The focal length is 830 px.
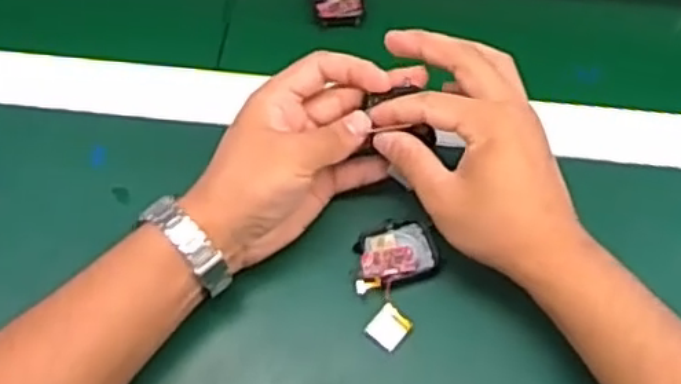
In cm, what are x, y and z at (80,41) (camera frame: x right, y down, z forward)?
(-23.1, -13.3, 74.0)

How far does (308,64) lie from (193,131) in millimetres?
110

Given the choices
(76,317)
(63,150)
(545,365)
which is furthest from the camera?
(63,150)

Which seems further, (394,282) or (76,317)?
(394,282)

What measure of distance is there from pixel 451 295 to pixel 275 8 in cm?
24.1

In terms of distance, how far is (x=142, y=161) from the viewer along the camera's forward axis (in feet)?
1.720

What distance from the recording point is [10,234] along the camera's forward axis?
1.696 ft

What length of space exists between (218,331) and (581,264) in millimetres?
203

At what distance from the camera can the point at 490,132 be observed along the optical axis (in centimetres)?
42.3

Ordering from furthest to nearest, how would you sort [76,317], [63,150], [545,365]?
[63,150], [545,365], [76,317]

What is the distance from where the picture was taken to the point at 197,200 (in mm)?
446

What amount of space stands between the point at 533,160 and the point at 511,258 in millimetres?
51

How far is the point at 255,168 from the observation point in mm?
441

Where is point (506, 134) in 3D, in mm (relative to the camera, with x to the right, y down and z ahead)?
(85, -30, 420)

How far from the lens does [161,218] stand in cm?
44.6

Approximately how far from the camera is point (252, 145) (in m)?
0.446

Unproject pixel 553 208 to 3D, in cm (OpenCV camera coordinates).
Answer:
(11.0, 0.9, 42.5)

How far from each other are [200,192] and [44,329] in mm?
103

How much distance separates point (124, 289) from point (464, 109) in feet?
0.645

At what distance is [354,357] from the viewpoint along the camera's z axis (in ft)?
1.516

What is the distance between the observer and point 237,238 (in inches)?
17.73

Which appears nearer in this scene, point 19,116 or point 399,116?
point 399,116

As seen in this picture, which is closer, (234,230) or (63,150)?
(234,230)
